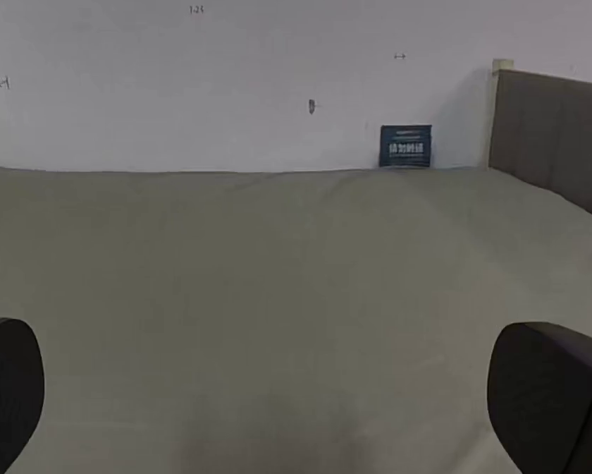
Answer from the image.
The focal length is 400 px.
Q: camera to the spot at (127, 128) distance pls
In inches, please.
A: 42.0 inches
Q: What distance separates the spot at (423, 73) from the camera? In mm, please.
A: 1112 millimetres
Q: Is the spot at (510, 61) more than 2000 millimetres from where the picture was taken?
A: no
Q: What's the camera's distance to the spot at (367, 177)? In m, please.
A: 1.077 metres
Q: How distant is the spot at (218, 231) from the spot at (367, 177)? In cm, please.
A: 49.0 centimetres
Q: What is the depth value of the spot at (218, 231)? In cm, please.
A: 76.2 centimetres
